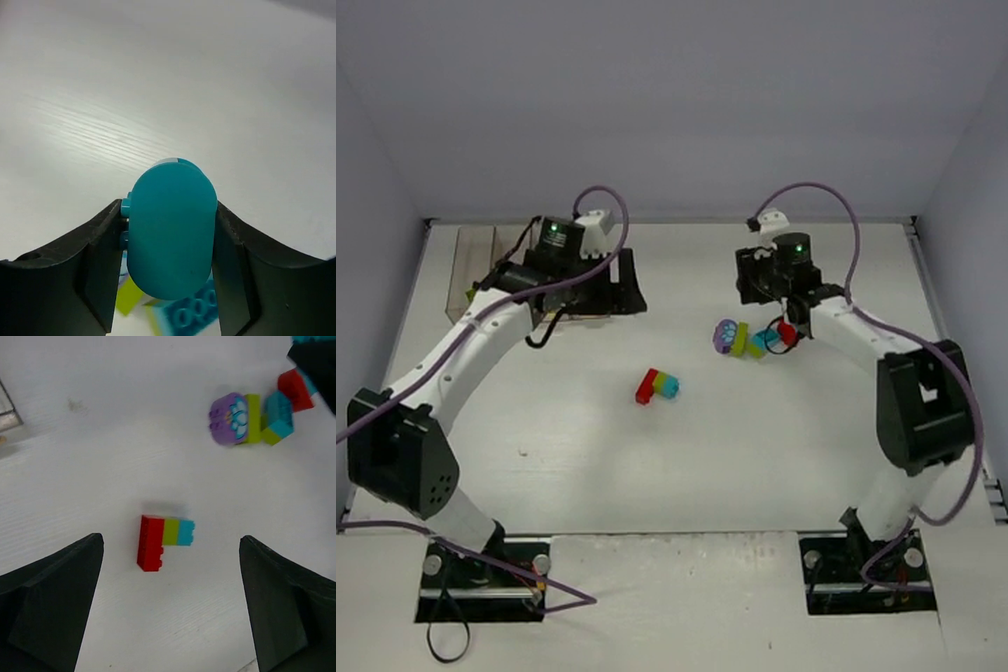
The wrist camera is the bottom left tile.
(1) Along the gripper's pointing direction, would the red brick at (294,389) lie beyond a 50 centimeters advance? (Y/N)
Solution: N
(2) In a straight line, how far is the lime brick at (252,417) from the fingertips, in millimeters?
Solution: Roughly 264 millimeters
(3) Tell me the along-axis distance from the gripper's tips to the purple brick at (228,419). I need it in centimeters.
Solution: Roughly 21.9 centimeters
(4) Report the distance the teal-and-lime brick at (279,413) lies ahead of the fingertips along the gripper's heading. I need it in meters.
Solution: Roughly 0.242 meters
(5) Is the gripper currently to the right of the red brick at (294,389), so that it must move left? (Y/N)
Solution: N
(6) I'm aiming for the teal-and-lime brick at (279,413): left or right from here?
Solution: Right
